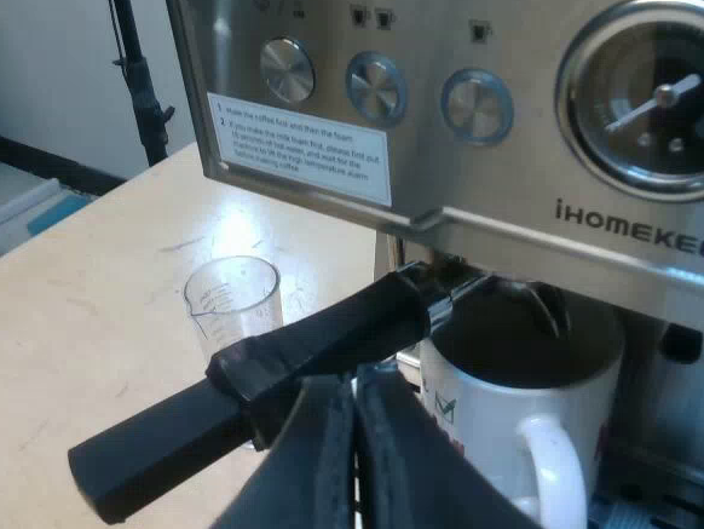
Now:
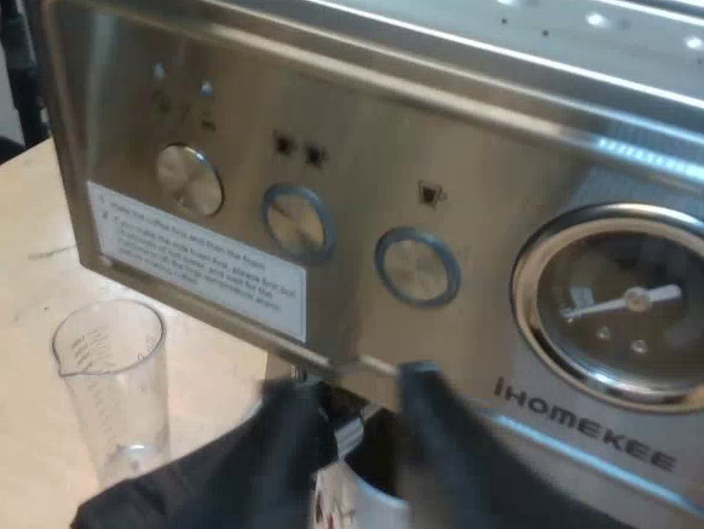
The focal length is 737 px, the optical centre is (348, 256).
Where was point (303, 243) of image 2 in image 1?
[381, 107]
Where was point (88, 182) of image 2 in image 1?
[208, 93]
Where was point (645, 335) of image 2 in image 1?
[679, 133]
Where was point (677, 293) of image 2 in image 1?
[698, 81]
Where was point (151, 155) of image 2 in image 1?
[256, 55]
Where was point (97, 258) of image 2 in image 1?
[218, 165]
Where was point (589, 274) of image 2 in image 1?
[624, 82]
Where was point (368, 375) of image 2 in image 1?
[445, 227]
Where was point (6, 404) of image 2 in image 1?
[147, 370]
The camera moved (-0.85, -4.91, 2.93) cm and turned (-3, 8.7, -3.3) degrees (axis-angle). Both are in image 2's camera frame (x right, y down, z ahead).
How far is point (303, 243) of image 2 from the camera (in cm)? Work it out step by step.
In image 1: (381, 107)
Lens distortion: small
With the camera's turn undone = (381, 107) rotated by (3, -8.7, 3.3) degrees = (278, 65)
Disparity in y = 65 - 243 = -178 px
Pixels from centre = 65 - 256 = -191 px
Depth = (focal length * move down - pixels from centre * move ahead) / disparity = (737 * (-4.91) - (-191) * 2.93) / (-178) = (-3618.67 - (-559.63)) / (-178) = -3059.04 / (-178) = 17.2 cm
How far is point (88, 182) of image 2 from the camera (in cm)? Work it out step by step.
In image 1: (208, 93)
Lens distortion: small
With the camera's turn undone = (208, 93) rotated by (3, -8.7, 3.3) degrees = (96, 33)
Disparity in y = 33 - 182 = -149 px
Pixels from centre = 33 - 256 = -223 px
Depth = (focal length * move down - pixels from centre * move ahead) / disparity = (737 * (-4.91) - (-223) * 2.93) / (-149) = (-3618.67 - (-653.39)) / (-149) = -2965.28 / (-149) = 19.9 cm
